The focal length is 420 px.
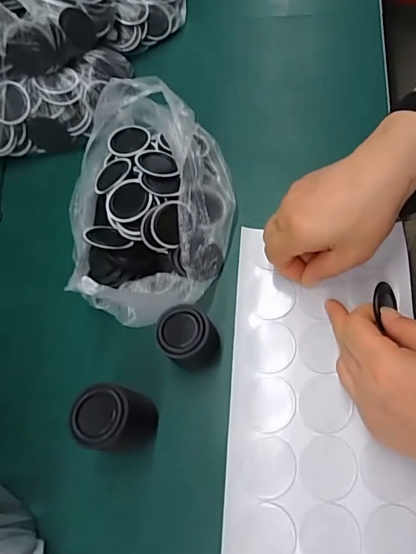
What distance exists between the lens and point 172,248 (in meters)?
0.367

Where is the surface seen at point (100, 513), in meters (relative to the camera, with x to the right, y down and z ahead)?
(-0.074, 0.176, 0.348)

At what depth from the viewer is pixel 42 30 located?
40.5 cm

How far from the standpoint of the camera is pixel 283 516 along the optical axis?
0.287 metres

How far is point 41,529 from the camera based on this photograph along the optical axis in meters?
0.326

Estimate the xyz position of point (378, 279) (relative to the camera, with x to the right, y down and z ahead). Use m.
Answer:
(0.142, 0.002, 0.330)

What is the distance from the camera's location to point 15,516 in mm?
313

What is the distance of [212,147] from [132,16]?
19.6 cm

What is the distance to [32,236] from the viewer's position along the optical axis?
1.461 feet

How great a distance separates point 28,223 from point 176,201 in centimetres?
16.8

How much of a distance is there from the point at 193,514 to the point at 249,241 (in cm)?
23.0

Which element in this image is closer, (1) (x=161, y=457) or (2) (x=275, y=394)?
(2) (x=275, y=394)

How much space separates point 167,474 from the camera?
38.5 centimetres

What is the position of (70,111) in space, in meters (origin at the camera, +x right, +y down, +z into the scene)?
(-0.127, -0.161, 0.430)

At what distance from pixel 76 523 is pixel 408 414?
0.250m

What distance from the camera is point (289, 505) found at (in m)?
0.289

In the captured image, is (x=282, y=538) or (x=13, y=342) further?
(x=13, y=342)

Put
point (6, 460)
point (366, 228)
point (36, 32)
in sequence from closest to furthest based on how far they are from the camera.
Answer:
point (366, 228) < point (6, 460) < point (36, 32)

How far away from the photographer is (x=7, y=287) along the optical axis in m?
0.436

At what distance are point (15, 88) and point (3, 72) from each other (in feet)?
0.049

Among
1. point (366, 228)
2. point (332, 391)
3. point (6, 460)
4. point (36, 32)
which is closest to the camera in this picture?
point (366, 228)

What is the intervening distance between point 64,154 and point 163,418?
0.277 m

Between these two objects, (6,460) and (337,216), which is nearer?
(337,216)
